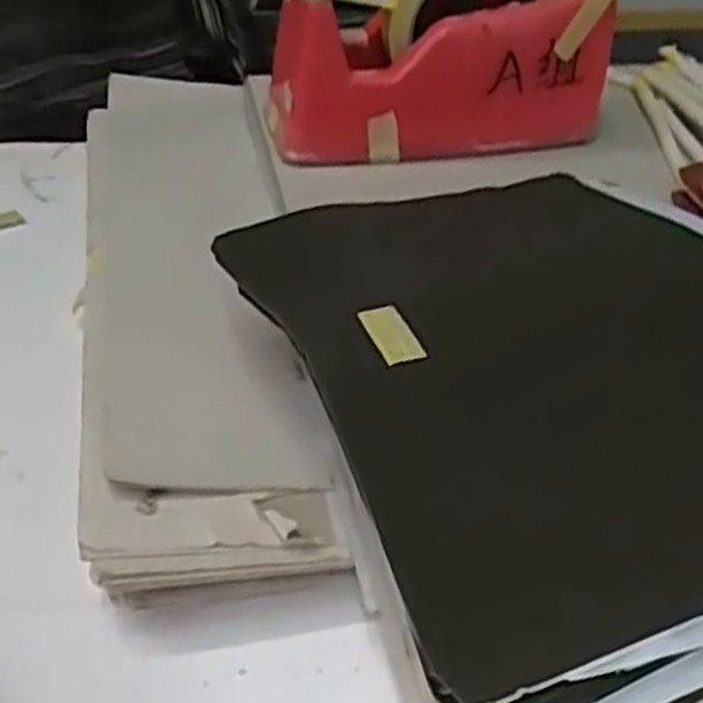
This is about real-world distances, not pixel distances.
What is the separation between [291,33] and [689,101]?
0.899ft

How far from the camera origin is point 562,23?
1.660 ft

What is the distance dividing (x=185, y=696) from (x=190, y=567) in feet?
0.165

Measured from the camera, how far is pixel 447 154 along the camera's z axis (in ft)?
1.773

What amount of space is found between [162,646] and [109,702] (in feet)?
0.096

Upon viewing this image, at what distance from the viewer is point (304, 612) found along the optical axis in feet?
1.260

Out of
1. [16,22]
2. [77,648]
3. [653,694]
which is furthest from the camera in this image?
[16,22]

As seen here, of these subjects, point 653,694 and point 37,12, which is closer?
point 653,694

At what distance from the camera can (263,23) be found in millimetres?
630

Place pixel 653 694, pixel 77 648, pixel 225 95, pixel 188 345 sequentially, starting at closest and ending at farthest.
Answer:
1. pixel 653 694
2. pixel 77 648
3. pixel 188 345
4. pixel 225 95

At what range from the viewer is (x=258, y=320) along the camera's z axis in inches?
17.07

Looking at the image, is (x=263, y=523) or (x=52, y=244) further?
(x=52, y=244)

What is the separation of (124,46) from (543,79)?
0.288 m

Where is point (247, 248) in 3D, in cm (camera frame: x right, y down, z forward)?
(-4.9, -4.8, 41.5)

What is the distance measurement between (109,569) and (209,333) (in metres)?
0.124

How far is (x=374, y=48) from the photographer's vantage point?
0.534 m

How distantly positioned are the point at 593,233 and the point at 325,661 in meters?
0.226

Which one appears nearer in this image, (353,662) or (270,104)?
(353,662)

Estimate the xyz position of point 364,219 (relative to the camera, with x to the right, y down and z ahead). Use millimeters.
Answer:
(6, -63, 424)

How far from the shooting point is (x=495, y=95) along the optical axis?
0.521 m

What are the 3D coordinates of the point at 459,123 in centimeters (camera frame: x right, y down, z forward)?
(6.4, -13.5, 52.6)

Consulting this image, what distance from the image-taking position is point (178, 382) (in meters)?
0.417

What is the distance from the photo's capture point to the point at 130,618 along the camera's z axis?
1.222 feet
